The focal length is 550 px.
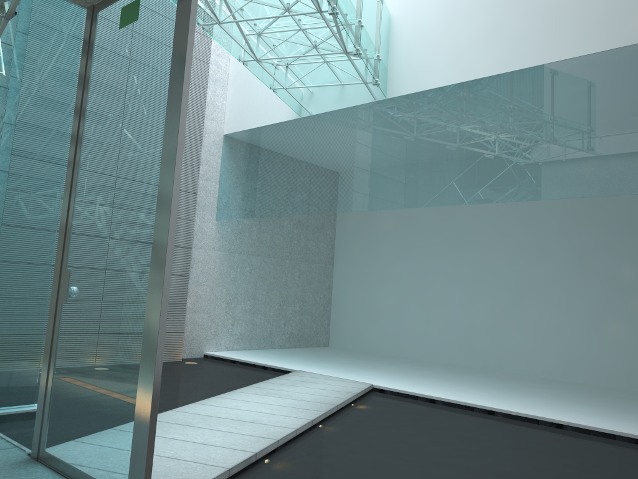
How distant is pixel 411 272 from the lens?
7.47 meters

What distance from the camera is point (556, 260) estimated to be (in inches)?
246

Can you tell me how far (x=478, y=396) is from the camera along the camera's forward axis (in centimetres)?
461

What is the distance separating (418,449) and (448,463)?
0.25 m

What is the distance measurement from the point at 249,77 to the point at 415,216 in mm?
2868

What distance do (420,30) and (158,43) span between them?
3.52m

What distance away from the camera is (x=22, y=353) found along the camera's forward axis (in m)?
2.59

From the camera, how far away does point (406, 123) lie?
16.7 ft

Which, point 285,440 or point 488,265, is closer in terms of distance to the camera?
point 285,440

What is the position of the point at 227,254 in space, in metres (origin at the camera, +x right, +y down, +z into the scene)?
(-1.13, 0.42, 6.84)

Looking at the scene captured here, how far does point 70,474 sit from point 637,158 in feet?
12.5

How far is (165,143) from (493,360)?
5.60 m

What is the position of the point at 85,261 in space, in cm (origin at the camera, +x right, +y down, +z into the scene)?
(-97, 17, 230)

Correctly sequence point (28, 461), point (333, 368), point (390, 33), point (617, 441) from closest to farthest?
point (28, 461) → point (617, 441) → point (390, 33) → point (333, 368)

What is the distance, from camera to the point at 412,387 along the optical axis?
4918 millimetres

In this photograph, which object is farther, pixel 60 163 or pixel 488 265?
pixel 488 265

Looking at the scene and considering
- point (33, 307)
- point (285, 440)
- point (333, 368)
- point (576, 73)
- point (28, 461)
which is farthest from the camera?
point (333, 368)

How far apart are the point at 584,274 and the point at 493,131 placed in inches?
98.5

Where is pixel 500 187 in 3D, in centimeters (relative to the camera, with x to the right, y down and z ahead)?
(145, -26, 440)

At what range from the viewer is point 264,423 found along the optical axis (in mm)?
3222

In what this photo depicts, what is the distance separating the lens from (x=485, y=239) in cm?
685

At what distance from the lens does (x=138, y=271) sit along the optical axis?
79.8 inches

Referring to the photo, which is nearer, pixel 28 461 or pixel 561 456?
pixel 28 461
